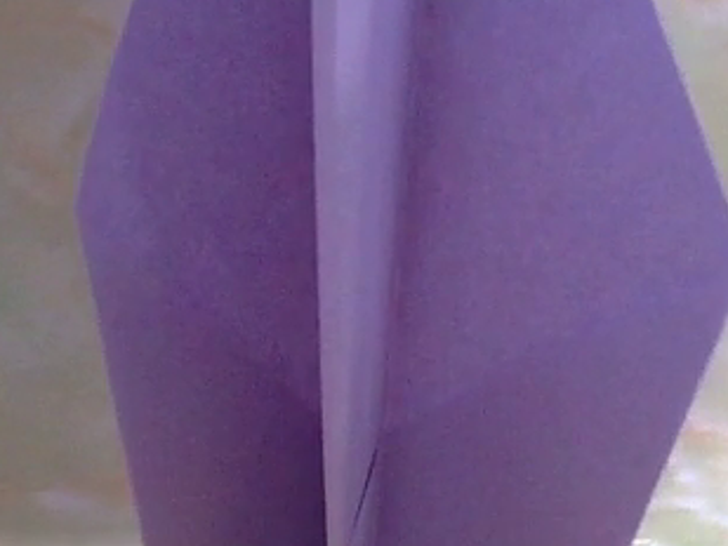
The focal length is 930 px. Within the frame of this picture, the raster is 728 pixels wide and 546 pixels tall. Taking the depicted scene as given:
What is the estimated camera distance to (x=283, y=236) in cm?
10.5

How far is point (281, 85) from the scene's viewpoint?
10.5 centimetres

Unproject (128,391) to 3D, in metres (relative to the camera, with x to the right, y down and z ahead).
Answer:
(-0.030, 0.015, 0.116)

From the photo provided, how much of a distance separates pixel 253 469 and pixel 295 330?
1.8 cm

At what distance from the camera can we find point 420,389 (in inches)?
4.18

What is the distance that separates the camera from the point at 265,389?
0.106 metres

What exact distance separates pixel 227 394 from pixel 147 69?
0.130 ft

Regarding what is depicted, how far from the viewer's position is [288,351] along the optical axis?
10.5cm

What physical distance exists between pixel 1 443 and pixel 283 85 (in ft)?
0.194

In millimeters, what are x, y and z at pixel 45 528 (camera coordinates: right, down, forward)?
(-42, 34, 120)

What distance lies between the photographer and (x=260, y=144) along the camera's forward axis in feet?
0.346

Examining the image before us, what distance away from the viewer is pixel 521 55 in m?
0.105

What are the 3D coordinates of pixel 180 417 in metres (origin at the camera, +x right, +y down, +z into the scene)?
(-0.022, 0.018, 0.111)

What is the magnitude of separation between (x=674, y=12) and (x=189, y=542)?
0.099 meters

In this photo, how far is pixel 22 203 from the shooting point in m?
0.116

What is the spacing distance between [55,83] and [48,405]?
0.041 m

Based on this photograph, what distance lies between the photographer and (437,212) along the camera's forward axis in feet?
0.345

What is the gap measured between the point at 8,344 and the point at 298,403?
4.1 cm
